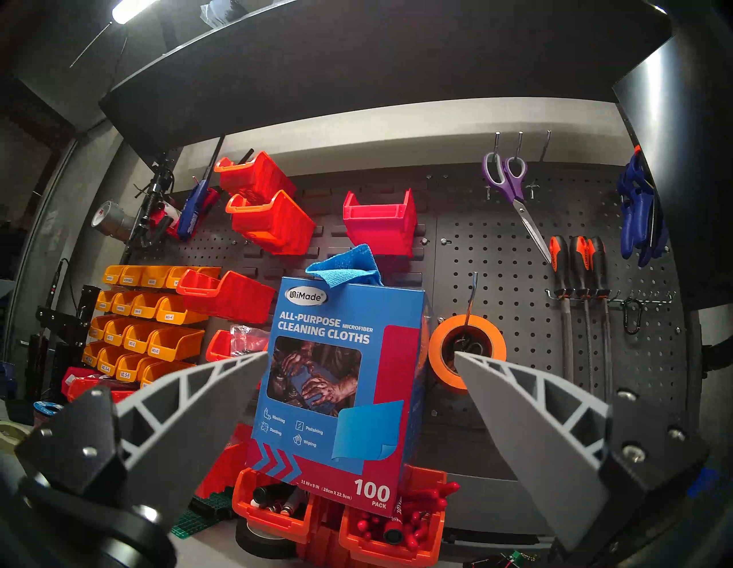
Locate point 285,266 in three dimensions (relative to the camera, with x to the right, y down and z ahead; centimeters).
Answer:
(-16.8, -3.4, 60.6)

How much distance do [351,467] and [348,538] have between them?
7.8cm

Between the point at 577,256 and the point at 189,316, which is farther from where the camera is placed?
the point at 189,316

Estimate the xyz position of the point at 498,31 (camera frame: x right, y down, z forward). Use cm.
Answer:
(25.4, -46.5, 42.1)

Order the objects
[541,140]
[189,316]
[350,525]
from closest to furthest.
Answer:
1. [350,525]
2. [189,316]
3. [541,140]

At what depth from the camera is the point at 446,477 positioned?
0.360 metres

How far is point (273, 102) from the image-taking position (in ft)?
2.184

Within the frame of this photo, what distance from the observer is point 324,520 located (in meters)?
0.295

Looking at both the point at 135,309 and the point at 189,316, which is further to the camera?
the point at 135,309

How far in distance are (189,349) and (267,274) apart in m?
0.229

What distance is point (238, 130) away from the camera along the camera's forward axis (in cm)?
77.4

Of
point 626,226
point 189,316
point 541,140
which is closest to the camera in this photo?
point 626,226

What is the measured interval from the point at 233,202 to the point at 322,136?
0.498 m

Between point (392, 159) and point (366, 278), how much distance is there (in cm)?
51.9

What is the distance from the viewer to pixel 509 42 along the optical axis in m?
0.437

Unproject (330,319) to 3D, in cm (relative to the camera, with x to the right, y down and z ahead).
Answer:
(-3.6, 4.3, 31.9)

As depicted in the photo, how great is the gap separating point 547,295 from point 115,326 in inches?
38.16

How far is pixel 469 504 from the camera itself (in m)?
0.351

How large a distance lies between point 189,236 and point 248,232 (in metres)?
0.183

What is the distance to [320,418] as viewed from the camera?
0.293 metres

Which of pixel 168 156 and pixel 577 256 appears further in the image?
pixel 168 156

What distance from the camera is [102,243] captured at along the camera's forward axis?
1082 millimetres

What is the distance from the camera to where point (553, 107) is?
0.667 meters
